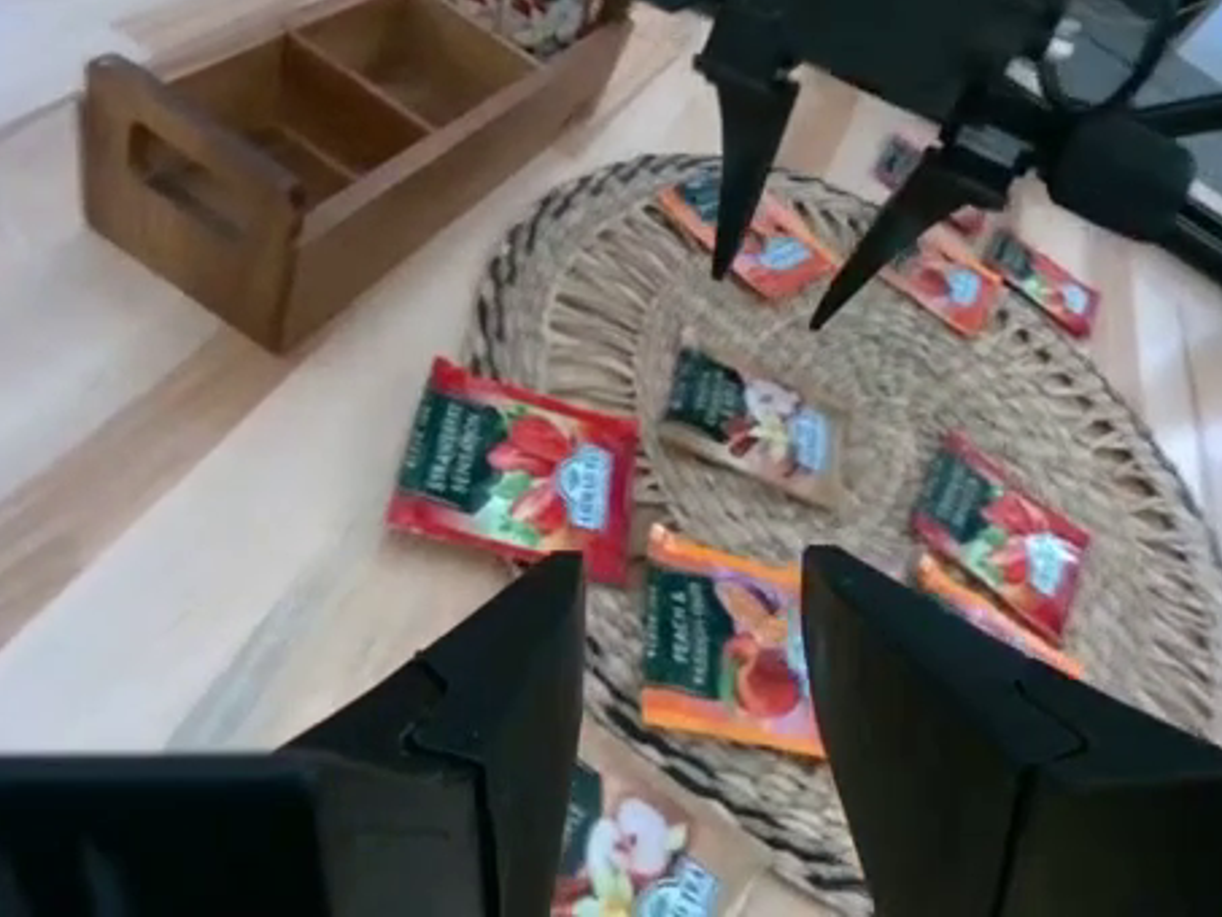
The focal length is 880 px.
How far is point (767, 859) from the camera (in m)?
0.242
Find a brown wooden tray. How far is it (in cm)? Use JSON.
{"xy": [276, 187], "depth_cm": 23.3}
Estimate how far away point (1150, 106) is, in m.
0.618
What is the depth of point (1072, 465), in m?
0.419
